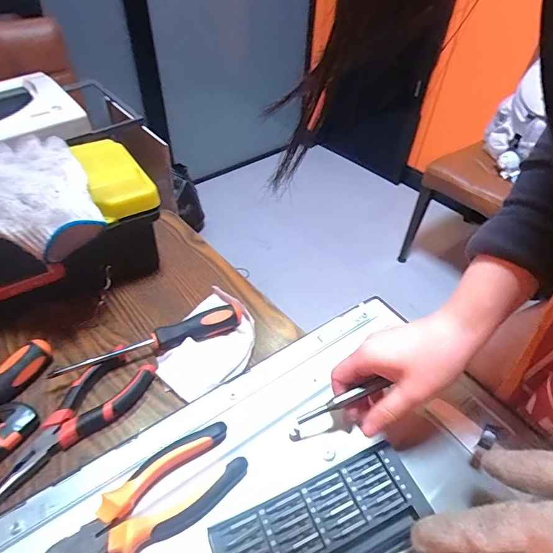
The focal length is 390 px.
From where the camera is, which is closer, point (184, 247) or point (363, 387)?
point (363, 387)

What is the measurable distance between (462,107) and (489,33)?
26.9cm

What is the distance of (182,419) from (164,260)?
22.8 cm

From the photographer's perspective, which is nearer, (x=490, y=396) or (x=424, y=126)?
(x=490, y=396)

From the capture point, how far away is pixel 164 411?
364 mm

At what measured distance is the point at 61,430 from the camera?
32.6 cm

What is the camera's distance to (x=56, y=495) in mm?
289

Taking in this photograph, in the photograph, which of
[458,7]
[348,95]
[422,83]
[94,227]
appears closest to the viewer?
[94,227]

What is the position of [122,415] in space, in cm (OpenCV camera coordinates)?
(-14.0, 12.7, 35.4)

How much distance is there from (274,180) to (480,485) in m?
1.798

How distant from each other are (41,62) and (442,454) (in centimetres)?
117.9

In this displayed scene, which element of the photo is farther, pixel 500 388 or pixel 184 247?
pixel 184 247

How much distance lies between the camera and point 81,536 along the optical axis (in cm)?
26.2

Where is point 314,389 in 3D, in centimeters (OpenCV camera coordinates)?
(3.5, 10.6, 36.7)

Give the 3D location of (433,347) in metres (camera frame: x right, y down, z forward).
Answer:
(0.115, 0.052, 0.287)

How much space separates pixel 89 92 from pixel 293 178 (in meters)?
1.256

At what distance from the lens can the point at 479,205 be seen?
1.547m

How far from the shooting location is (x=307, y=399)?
1.188ft

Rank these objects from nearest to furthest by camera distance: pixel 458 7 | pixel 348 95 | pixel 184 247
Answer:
pixel 184 247 < pixel 458 7 < pixel 348 95

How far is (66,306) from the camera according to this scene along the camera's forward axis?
1.473 feet

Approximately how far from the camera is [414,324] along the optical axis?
31.0cm

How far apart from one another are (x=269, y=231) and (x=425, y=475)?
1.461m

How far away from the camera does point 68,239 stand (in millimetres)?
344
